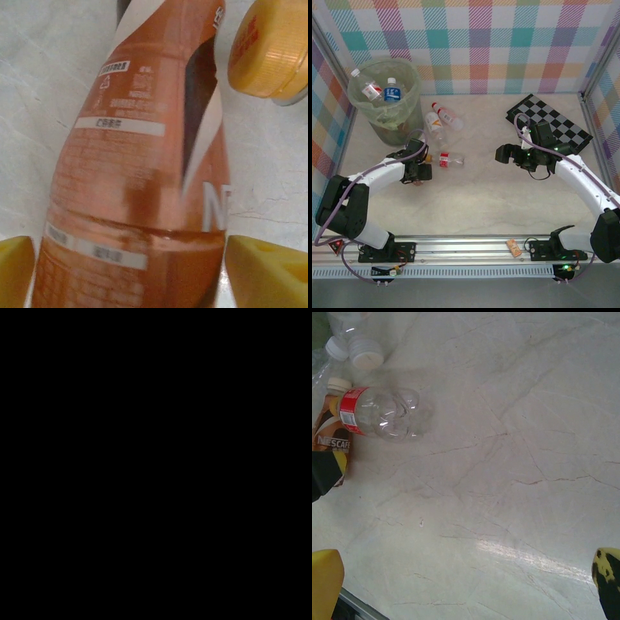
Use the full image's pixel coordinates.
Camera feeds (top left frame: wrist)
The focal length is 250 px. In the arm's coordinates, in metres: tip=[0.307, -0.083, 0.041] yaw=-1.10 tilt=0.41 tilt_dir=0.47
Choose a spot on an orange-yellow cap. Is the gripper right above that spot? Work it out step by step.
Orange-yellow cap: pixel (278, 45)
Where the gripper would land: (129, 250)
Gap right in the picture ≈ 0.041 m
Gap up in the picture ≈ 0.065 m
Picture right, in the arm's axes = (cos(yaw), sin(yaw)) = (cos(-1.10), sin(-1.10)) = (0.454, -0.891)
Picture up, in the arm's axes = (-sin(yaw), cos(yaw)) = (0.891, 0.454)
Move = gap right × picture right + gap up × picture up = 0.041 × (0.454, -0.891) + 0.065 × (0.891, 0.454) = (0.077, -0.007) m
New position = tip + move = (0.307, -0.083) + (0.077, -0.007) = (0.384, -0.090) m
Distance to move = √(0.077² + (-0.007)²) = 0.077 m
Lined up (within 0.02 m)? 0.077 ≥ 0.02, so no
